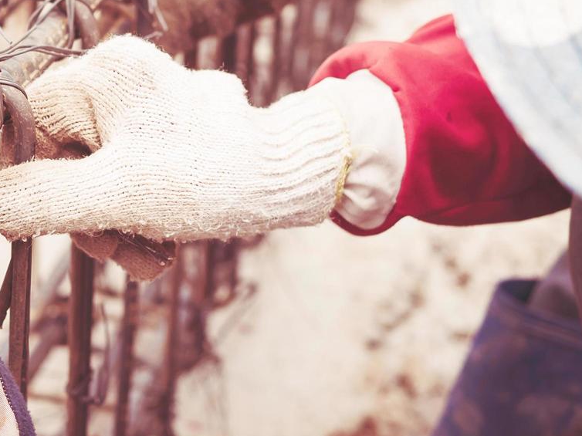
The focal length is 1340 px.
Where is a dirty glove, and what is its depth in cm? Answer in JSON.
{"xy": [167, 154], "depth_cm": 73.5}
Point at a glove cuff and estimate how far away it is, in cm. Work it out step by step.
Pixel: (302, 160)
Edges: (292, 226), (314, 87)
Apparent size = √((314 - 292)² + (226 - 87)²) = 141 px
Physical size ≈ 8.1 cm
Depth = focal length × physical size / apparent size = 1340 × 8.1 / 141 = 77.0 cm
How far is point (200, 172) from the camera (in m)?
0.740
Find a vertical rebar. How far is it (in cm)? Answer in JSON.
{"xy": [80, 362], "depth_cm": 90.5}
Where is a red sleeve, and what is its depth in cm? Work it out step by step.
Pixel: (450, 134)
Edges: (381, 43), (515, 219)
Apparent size = √((515 - 381)² + (219 - 43)²) = 221 px
Physical size ≈ 13.3 cm
Depth = focal length × physical size / apparent size = 1340 × 13.3 / 221 = 80.6 cm
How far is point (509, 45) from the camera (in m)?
0.620
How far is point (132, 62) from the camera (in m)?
0.740
